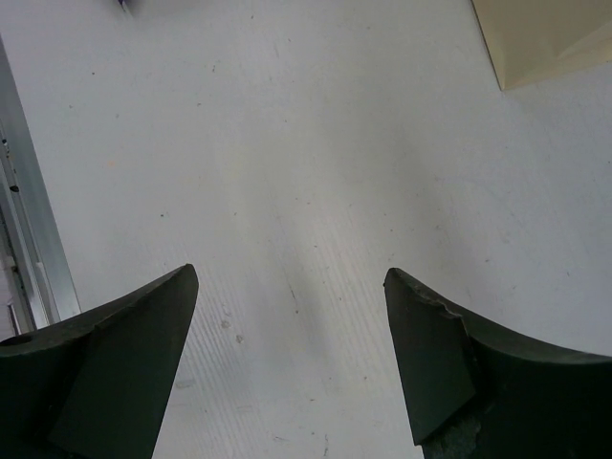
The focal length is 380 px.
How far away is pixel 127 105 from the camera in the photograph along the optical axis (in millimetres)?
302

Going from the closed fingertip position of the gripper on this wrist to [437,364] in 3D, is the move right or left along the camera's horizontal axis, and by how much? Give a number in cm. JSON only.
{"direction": "right", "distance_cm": 3.9}

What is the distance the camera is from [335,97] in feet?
1.018

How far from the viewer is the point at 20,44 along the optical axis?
11.96 inches

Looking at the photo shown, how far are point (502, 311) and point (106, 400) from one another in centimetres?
29.3

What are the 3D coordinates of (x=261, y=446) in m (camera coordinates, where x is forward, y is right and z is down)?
(0.275, -0.033, 0.156)

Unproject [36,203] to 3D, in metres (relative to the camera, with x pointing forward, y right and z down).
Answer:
(0.295, -0.215, -0.025)

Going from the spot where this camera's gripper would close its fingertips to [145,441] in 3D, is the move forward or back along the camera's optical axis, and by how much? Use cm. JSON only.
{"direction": "back", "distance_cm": 4.5}

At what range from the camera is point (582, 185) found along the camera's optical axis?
0.311m

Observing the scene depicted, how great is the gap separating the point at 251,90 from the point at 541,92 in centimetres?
24.9

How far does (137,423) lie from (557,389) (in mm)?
97

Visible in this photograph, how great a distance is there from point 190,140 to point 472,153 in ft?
0.761

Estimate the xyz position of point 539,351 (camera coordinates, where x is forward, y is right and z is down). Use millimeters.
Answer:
(70, 44, 22)

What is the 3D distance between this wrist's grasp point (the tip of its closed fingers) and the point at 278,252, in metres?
0.144

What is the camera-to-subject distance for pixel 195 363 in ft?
0.919

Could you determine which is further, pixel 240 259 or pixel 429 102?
pixel 429 102

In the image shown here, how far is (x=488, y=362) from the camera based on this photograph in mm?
68

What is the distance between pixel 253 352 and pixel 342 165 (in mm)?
162

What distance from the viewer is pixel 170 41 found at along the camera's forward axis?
310 mm

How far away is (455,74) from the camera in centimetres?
31.7

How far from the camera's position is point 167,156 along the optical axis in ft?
0.978

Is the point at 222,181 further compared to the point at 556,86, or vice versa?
the point at 556,86

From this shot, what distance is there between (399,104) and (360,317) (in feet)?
0.584

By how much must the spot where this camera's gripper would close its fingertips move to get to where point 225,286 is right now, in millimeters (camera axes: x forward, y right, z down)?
(139, -56, 23)

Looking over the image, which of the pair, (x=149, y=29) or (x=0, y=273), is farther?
(x=149, y=29)
